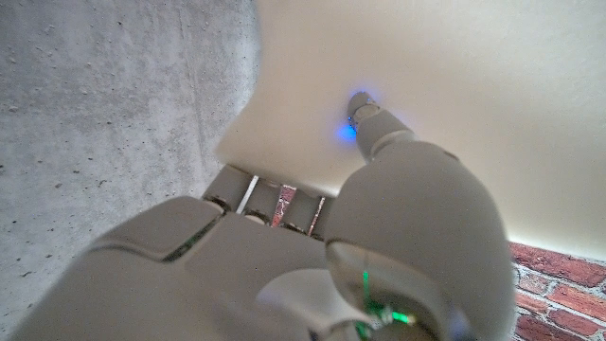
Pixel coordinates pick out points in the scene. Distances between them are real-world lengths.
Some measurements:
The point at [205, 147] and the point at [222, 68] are 21 cm apart.
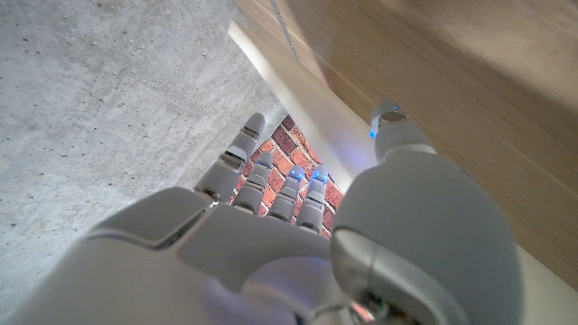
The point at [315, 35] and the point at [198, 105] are 47 cm apart.
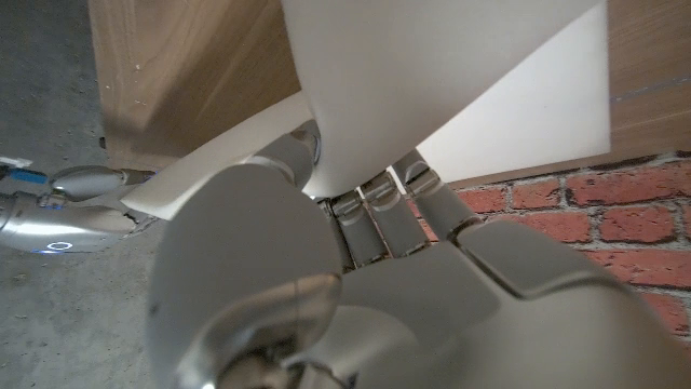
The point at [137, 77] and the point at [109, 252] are 63 cm apart.
